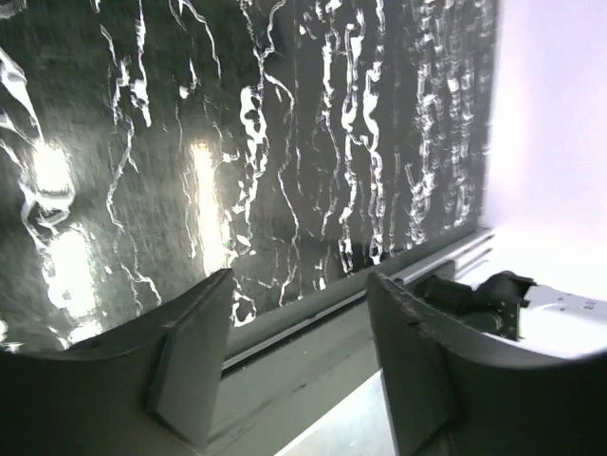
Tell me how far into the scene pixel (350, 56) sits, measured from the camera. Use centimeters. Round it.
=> about 38 centimeters
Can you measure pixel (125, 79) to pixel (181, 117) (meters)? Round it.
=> about 0.04 meters
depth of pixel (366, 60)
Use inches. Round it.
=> about 16 inches
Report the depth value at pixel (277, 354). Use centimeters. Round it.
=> about 37 centimeters
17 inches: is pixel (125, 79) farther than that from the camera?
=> no
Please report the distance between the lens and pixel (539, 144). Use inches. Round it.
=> about 27 inches
